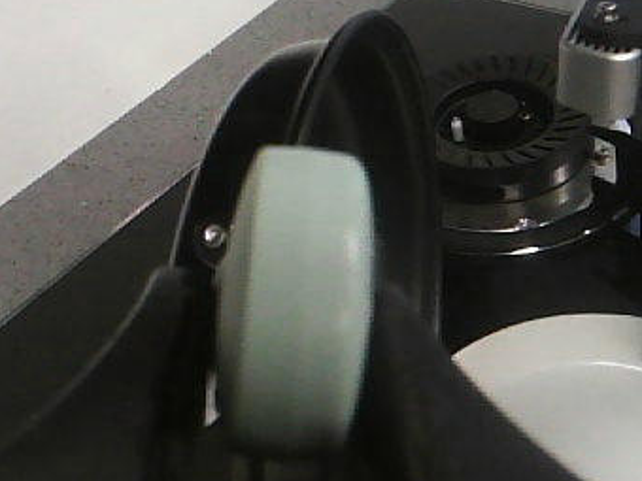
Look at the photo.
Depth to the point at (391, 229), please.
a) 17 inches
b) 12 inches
b
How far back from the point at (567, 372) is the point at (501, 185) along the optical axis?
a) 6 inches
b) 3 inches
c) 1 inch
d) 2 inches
a
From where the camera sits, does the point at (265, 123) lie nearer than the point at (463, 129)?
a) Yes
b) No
a
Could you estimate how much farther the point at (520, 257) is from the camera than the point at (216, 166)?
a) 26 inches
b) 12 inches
b
